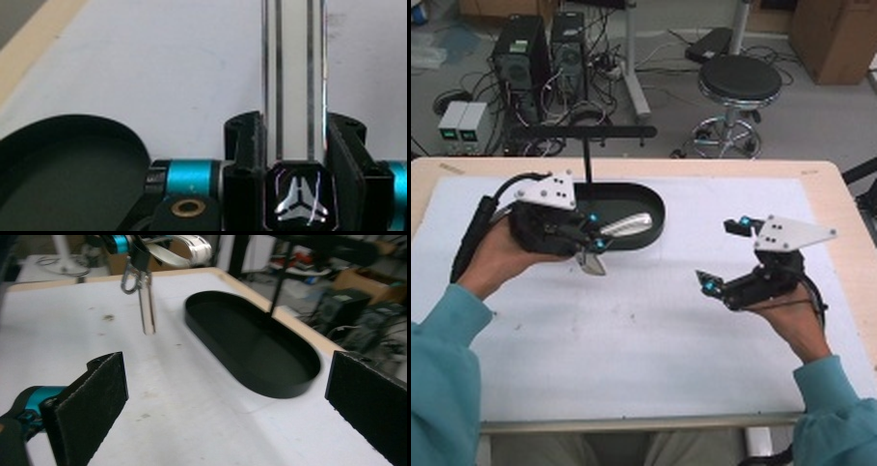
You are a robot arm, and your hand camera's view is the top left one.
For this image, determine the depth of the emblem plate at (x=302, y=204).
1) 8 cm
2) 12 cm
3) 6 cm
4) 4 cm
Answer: 1) 8 cm
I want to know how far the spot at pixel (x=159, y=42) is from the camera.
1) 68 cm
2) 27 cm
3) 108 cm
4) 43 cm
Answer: 4) 43 cm
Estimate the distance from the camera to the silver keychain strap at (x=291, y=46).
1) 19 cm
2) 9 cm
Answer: 2) 9 cm
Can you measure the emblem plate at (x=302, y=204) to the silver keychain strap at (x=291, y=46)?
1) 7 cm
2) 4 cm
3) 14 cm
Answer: 2) 4 cm
